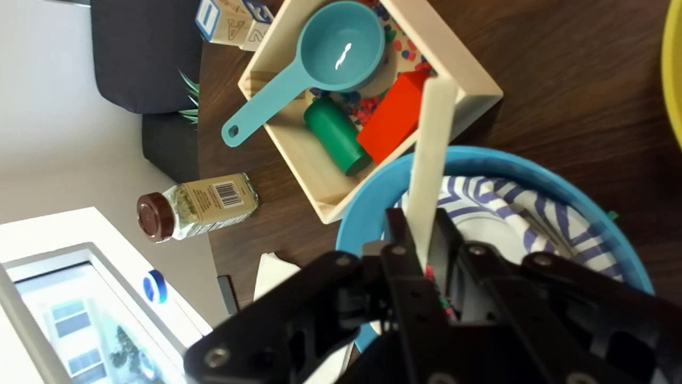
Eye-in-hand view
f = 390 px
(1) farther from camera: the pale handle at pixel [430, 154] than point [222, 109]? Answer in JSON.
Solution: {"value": false}
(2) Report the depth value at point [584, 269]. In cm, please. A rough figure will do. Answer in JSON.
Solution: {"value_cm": 12}
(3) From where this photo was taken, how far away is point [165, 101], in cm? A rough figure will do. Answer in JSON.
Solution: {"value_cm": 126}
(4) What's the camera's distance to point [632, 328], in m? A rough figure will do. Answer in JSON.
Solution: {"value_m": 0.10}
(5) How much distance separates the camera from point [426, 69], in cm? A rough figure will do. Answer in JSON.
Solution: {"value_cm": 26}
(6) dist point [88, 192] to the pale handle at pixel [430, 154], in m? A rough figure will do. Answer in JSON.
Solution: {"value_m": 1.51}
